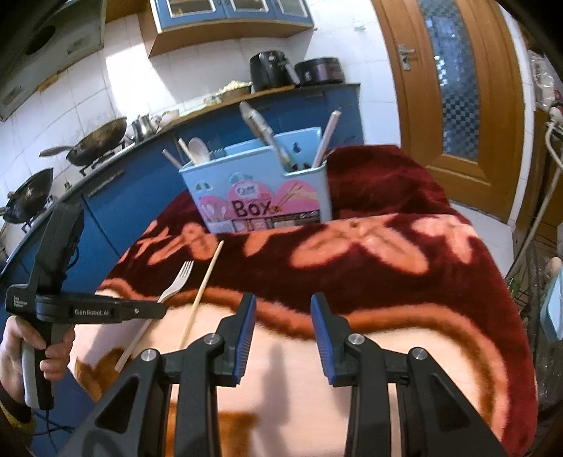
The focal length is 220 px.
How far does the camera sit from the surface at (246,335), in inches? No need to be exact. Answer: 4 inches
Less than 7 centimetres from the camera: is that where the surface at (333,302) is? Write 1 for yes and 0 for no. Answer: 0
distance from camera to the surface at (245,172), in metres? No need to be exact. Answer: 0.24 metres
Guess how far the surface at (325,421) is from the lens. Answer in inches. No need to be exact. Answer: 4 inches
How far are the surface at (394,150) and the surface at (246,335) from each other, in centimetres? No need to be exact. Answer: 48 centimetres
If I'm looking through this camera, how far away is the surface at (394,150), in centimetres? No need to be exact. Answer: 40 centimetres
